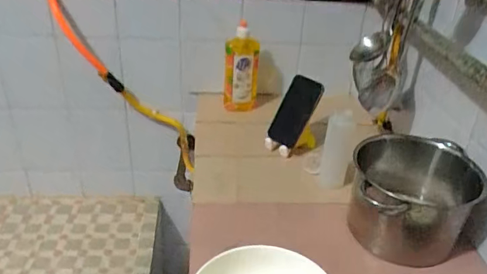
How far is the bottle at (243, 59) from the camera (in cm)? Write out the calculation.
Endpoints: (243, 19), (240, 111)
True size ≈ 21.3 cm
Size in pixels = √((243 - 240)² + (111 - 19)²) = 92 px
Focal length ≈ 440 px
Distance from the camera = focal length × true size / size in pixels = 440 × 21.3 / 92 = 101.9 cm
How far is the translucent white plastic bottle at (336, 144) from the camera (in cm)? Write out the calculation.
Endpoints: (342, 110), (331, 188)
True size ≈ 15.0 cm
Size in pixels = √((342 - 331)² + (188 - 110)²) = 79 px
Distance from the camera = focal length × true size / size in pixels = 440 × 15.0 / 79 = 83.5 cm
